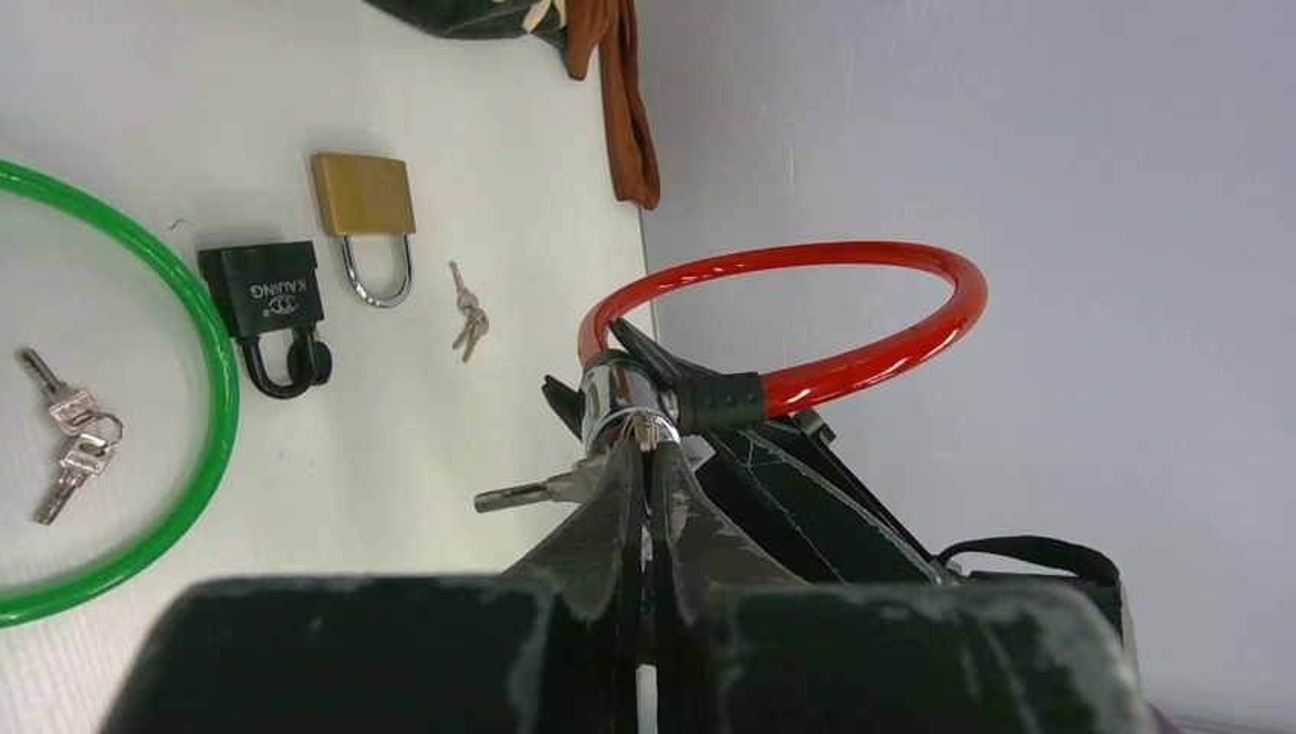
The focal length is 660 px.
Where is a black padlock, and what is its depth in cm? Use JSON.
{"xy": [259, 276], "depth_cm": 35.3}
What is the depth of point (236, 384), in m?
0.352
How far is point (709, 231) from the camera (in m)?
0.831
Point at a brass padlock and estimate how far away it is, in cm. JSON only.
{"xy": [362, 182], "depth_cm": 42.7}
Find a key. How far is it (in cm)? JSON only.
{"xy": [87, 457], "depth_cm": 30.1}
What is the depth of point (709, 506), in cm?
10.3
